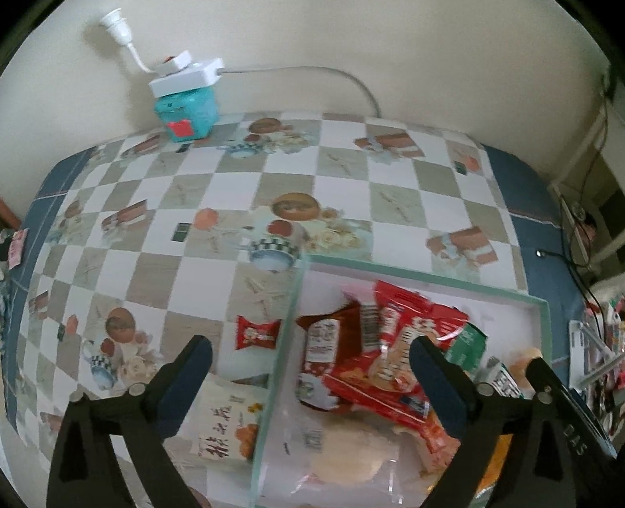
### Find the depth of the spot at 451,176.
29.9 cm

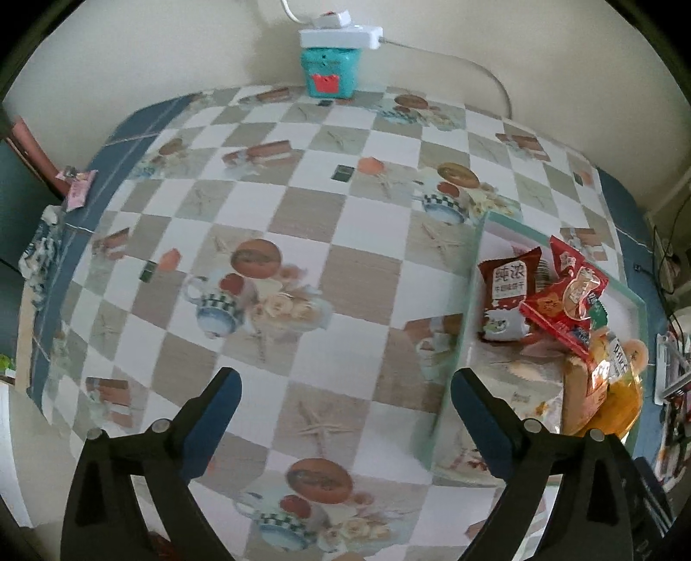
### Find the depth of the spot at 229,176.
27.5 cm

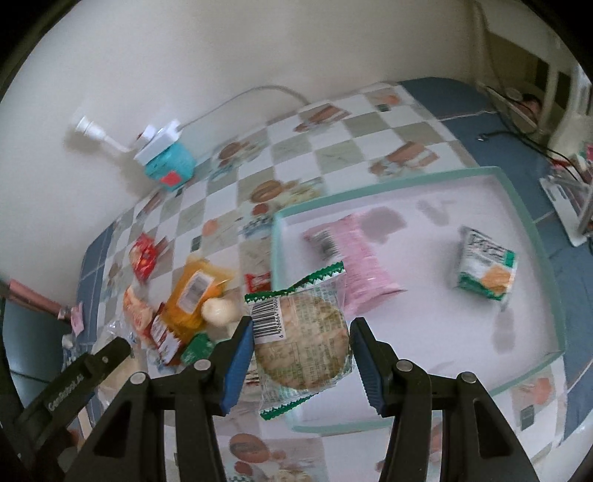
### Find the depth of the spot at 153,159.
35.4 cm

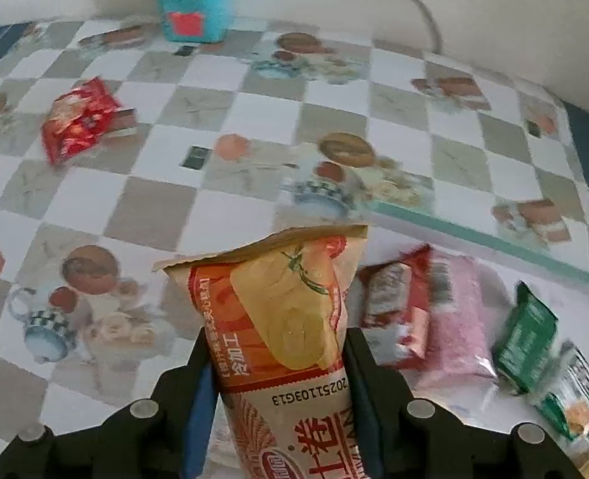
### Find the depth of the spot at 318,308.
9.4 cm

